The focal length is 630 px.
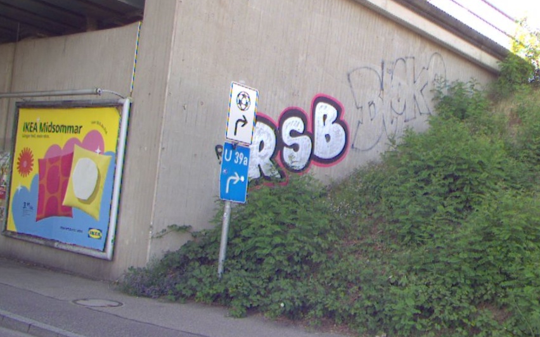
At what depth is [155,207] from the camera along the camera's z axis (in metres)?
10.7

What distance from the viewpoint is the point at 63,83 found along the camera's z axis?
42.6ft

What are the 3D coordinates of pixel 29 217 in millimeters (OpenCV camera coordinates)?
(-4840, 981, 13016)

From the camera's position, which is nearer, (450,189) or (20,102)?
(450,189)

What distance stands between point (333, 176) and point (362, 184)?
825 mm

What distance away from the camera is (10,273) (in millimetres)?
11166

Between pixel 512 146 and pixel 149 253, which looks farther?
pixel 512 146

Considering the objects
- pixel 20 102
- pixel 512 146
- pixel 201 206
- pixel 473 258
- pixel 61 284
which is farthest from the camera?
pixel 20 102

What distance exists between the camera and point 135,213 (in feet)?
36.0

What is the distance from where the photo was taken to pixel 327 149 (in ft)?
43.7

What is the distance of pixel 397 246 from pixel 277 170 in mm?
3017

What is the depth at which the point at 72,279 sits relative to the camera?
11.1m

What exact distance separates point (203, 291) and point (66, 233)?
373cm

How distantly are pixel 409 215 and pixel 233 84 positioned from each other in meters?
3.59

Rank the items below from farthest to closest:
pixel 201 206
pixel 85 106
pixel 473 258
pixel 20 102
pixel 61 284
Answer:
pixel 20 102 > pixel 85 106 > pixel 201 206 > pixel 61 284 > pixel 473 258

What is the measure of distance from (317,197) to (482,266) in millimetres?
2981

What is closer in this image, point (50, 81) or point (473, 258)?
point (473, 258)

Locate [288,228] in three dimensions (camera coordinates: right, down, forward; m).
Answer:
(0.36, 1.08, 11.58)

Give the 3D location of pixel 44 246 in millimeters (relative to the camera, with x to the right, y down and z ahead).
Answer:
(-4471, 1521, 12719)

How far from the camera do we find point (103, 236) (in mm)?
11296

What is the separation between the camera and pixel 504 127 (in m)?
14.2

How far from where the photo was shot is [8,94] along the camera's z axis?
47.6 feet

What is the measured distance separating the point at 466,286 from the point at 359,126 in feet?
19.2
